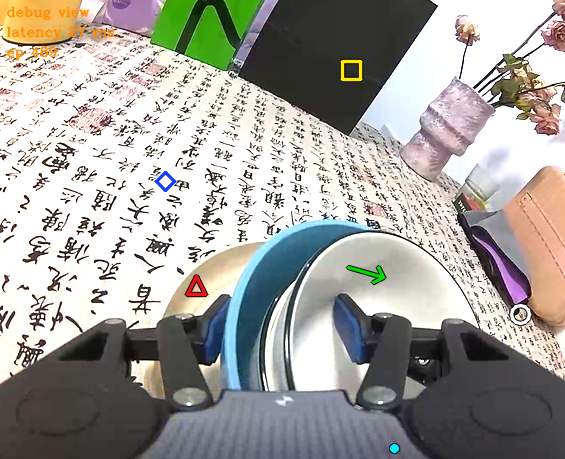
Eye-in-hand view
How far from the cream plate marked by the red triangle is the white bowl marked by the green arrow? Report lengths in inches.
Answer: 4.4
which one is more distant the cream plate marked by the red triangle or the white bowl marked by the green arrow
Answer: cream plate
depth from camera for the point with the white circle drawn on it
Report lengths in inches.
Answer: 19.7
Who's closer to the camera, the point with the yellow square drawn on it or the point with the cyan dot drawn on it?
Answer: point with the cyan dot drawn on it
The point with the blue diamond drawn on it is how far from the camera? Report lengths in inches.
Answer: 11.5
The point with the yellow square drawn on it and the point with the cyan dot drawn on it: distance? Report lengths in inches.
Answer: 25.0
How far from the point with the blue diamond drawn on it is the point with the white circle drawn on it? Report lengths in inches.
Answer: 26.0
